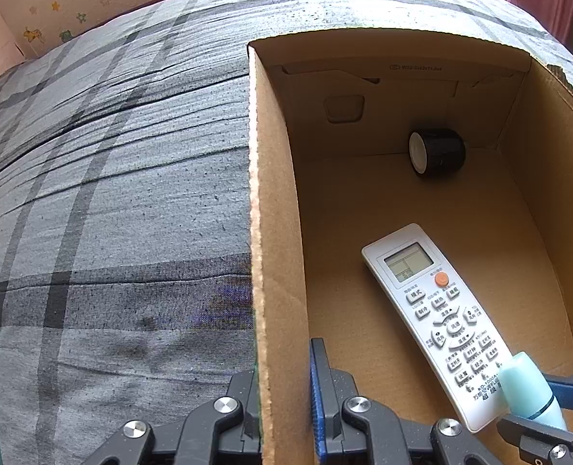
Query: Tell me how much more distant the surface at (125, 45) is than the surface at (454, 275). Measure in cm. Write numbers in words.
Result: Thirty-one centimetres
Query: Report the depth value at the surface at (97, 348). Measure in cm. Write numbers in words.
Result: Eighteen centimetres
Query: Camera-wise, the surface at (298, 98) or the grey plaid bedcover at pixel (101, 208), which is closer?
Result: The surface at (298, 98)
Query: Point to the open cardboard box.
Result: (277, 237)
